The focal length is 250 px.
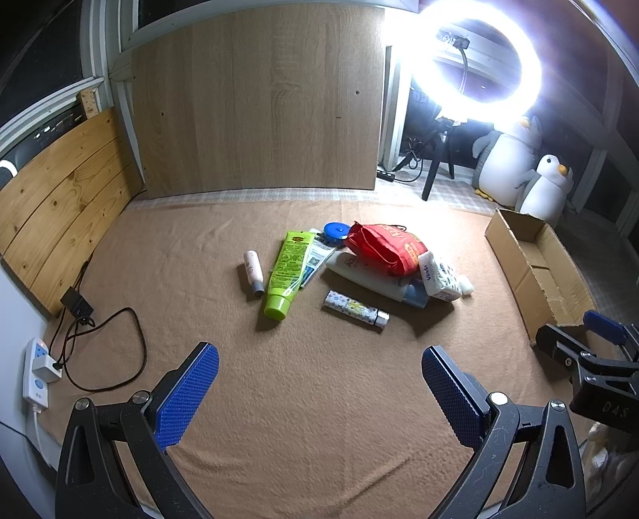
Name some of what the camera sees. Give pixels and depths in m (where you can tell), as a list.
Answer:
- open cardboard box (535, 272)
- green tube (286, 270): 0.326 m
- patterned lighter (354, 310): 0.294 m
- white bottle (368, 276): 0.311 m
- tissue pack (439, 274): 0.264 m
- blue disc (336, 232): 0.378 m

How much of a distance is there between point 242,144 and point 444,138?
0.429 metres

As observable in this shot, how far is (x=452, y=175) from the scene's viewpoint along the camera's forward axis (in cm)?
55.9

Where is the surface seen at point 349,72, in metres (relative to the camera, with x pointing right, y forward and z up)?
(0.054, 0.344, 0.371)

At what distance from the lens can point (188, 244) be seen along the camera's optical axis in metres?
0.382

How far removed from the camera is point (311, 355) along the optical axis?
0.266m

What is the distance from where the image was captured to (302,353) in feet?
0.879

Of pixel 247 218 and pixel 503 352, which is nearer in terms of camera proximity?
pixel 503 352

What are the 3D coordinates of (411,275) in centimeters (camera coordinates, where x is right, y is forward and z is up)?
(11.7, 30.3, -0.5)

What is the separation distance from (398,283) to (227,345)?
0.730 ft

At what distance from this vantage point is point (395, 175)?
1.796 ft

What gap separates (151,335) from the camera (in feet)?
0.880

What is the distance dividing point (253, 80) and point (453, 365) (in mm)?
517

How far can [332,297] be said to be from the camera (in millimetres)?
305

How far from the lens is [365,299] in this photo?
0.317 meters

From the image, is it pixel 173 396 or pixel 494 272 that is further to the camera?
pixel 494 272

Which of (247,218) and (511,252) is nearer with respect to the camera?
(511,252)

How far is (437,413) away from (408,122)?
593mm
